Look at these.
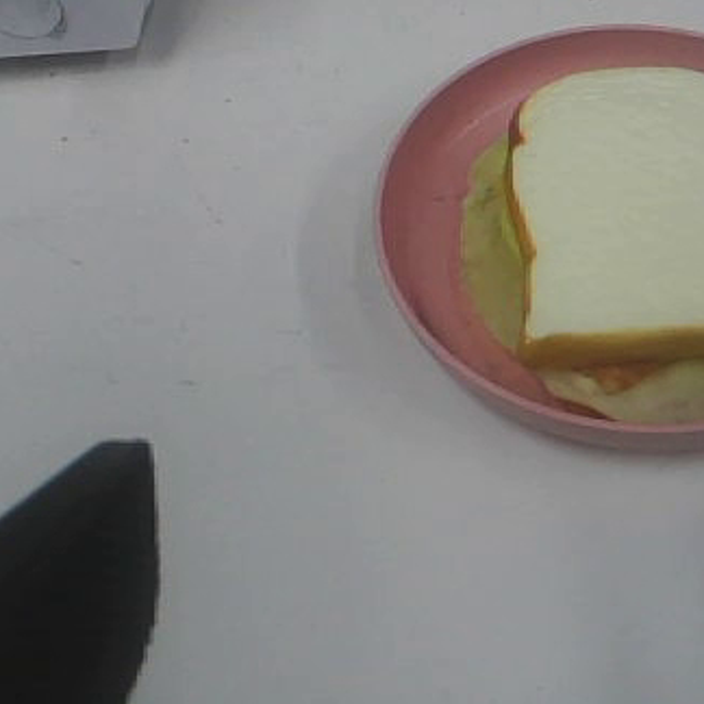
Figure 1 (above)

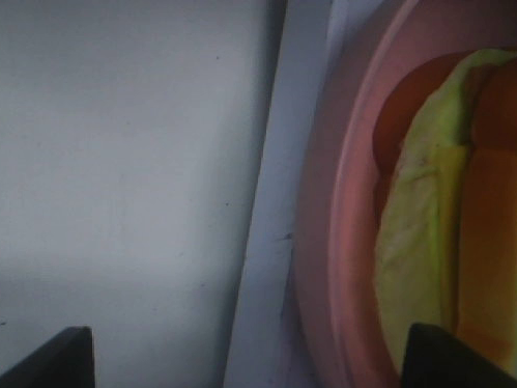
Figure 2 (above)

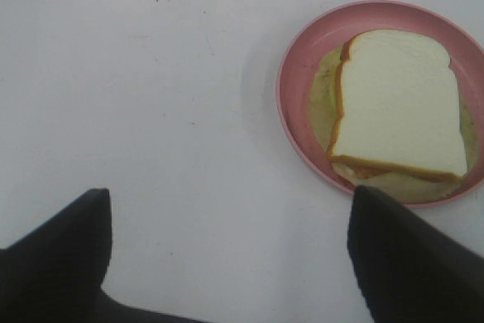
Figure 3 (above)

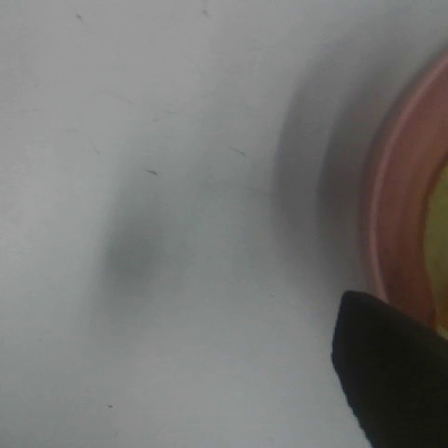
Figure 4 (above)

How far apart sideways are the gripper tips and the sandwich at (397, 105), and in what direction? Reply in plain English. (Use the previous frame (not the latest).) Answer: Probably 0.146 meters right.
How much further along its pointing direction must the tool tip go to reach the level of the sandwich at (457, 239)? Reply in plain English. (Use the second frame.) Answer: It's 0.065 meters.
